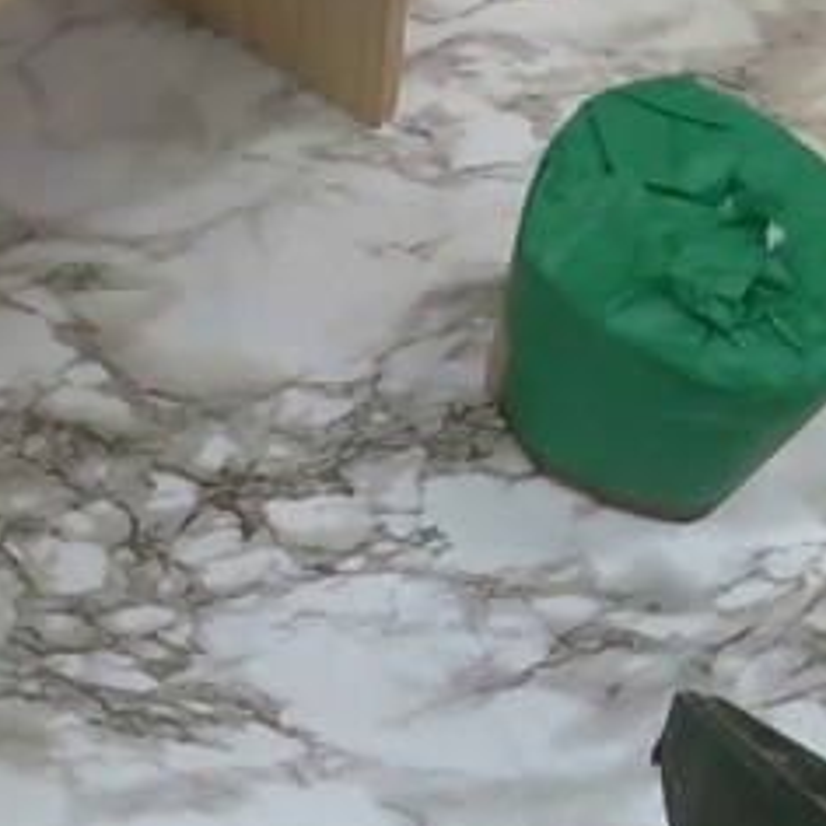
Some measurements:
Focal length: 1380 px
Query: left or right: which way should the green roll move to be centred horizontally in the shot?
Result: left
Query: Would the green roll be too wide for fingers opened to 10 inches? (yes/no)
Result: No.
